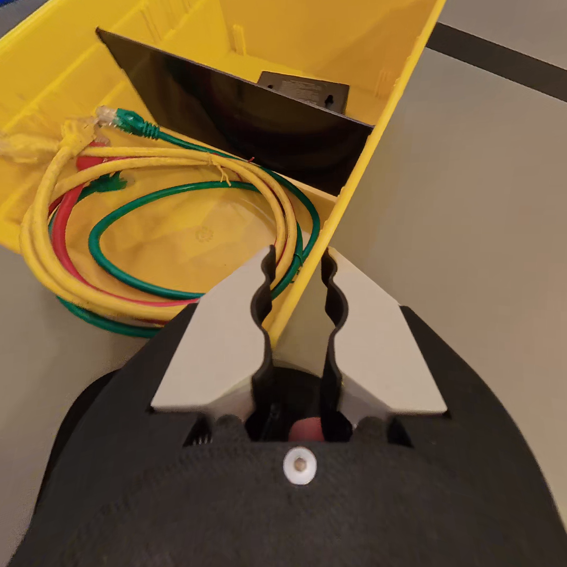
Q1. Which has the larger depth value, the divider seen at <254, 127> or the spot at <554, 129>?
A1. The spot at <554, 129>

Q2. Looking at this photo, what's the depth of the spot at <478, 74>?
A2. 27.2cm

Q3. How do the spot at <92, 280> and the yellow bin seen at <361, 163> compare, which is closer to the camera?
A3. The yellow bin seen at <361, 163>

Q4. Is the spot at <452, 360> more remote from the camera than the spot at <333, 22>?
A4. Nope

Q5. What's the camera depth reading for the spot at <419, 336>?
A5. 8.1cm

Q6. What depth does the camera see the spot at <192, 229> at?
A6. 22.3cm

